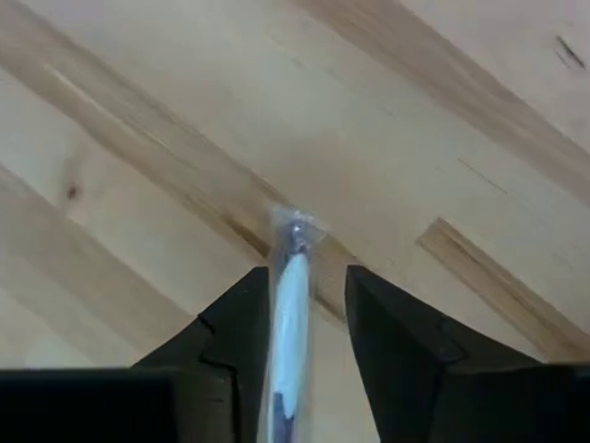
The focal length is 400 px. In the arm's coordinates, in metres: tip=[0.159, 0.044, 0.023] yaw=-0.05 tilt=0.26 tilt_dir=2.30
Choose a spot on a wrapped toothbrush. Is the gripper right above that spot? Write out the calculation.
Wrapped toothbrush: at (289, 295)
Spot straight below the gripper: (325, 255)
Offset right in the image ≈ -0.012 m
Offset up in the image ≈ -0.015 m
Image right, in the arm's axes = (cos(yaw), sin(yaw)) = (cos(-0.05), sin(-0.05)) = (0.999, -0.050)
Image up, in the arm's axes = (-sin(yaw), cos(yaw)) = (0.050, 0.999)
Move = offset right × image right + offset up × image up = -0.012 × (0.999, -0.050) + (-0.015) × (0.050, 0.999) = (-0.013, -0.014) m
Target = tip + move = (0.159, 0.044) + (-0.013, -0.014) = (0.146, 0.030) m
Length of the move = √((-0.013)² + (-0.014)²) = 0.019 m
Lined up (within 0.02 m)? 0.019 < 0.02, so yes
